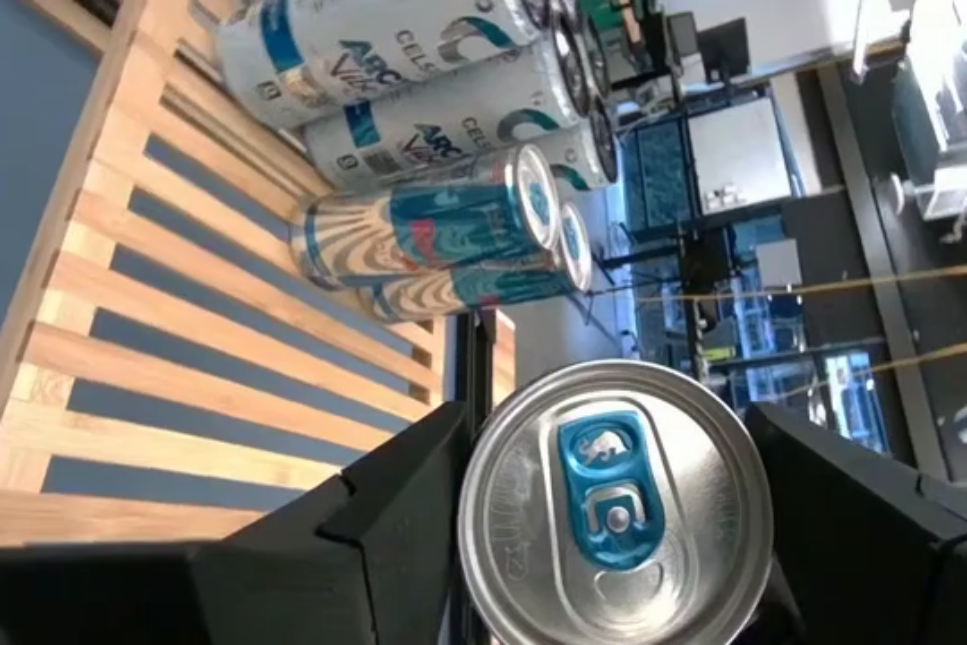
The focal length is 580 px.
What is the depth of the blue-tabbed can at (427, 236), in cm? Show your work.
Real size ≈ 4.5 cm
Endpoints: (415, 178), (435, 271)
Size in the image = √((435 - 415)² + (271 - 178)²) = 95 px
Distance = focal length · real size / size in the image = 580 · 4.5 / 95 = 27.5 cm
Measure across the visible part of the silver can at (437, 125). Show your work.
Real size ≈ 14.9 cm
Endpoints: (324, 173), (580, 66)
Size in the image = √((580 - 324)² + (173 - 66)²) = 277 px
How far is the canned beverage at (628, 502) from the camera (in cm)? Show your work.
Real size ≈ 5.0 cm
Endpoints: (461, 500), (770, 504)
Size in the image = √((770 - 461)² + (504 - 500)²) = 309 px
Distance = focal length · real size / size in the image = 580 · 5.0 / 309 = 9.4 cm
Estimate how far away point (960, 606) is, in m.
0.058
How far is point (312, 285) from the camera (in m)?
0.315
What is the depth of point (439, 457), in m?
0.085
